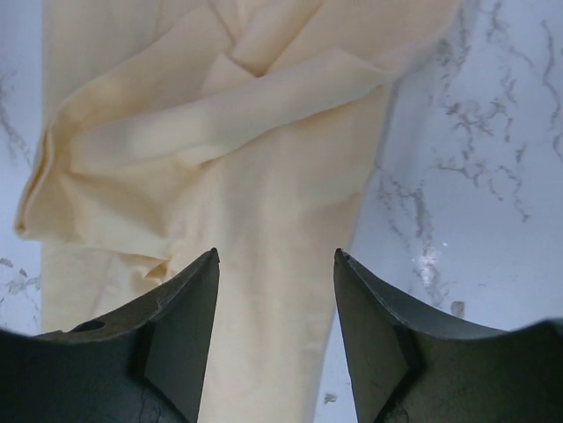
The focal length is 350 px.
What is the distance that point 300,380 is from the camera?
0.230 m

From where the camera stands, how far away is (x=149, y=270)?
228mm

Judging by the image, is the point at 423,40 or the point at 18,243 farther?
the point at 18,243

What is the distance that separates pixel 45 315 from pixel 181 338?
26.6 cm

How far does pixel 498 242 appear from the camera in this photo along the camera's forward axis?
0.184 metres

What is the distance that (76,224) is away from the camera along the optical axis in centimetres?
21.0

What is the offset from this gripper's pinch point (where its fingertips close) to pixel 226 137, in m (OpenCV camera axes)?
(-0.025, -0.059, 0.026)

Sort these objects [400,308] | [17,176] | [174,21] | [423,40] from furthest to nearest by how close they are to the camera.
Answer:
[17,176] → [174,21] → [423,40] → [400,308]

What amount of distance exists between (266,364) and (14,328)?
24.2 cm

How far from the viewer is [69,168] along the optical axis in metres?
0.204

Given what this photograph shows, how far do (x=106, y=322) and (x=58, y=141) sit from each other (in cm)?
16.2

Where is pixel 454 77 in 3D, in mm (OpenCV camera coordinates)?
(92, -71, 180)

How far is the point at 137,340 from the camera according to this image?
66 mm

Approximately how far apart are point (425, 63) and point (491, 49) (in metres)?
0.031

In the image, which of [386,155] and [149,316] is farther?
[386,155]

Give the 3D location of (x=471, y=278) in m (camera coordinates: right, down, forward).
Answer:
(0.107, 0.037, 0.190)

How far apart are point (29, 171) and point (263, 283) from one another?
216mm

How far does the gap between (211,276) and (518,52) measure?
18.3 centimetres

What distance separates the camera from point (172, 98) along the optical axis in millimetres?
225

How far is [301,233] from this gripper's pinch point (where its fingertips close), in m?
0.064

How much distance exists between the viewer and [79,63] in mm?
244

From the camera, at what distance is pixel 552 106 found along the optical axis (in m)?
0.169

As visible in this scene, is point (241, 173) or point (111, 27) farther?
point (111, 27)

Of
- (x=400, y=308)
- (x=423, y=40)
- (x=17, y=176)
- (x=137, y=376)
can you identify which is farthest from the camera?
(x=17, y=176)

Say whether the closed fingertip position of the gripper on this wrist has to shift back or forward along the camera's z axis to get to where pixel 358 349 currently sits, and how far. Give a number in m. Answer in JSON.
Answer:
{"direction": "back", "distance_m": 0.043}

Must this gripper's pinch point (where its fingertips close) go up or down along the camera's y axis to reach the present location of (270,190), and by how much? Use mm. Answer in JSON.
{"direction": "up", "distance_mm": 34}

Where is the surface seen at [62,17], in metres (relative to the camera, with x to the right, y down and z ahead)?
(-0.154, -0.138, 0.241)
